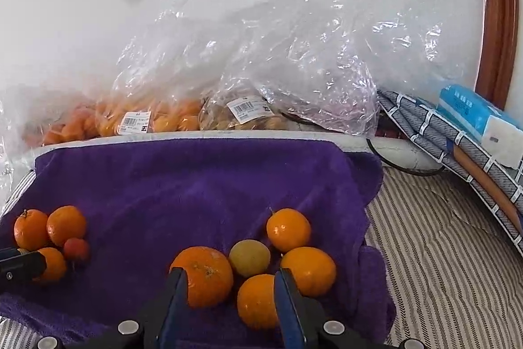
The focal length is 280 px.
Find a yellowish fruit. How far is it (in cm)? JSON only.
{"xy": [248, 255], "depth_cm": 17.8}
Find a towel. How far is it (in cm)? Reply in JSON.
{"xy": [149, 201], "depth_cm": 25.6}
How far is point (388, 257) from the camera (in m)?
0.195
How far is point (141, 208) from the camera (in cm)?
25.0
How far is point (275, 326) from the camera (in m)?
0.149
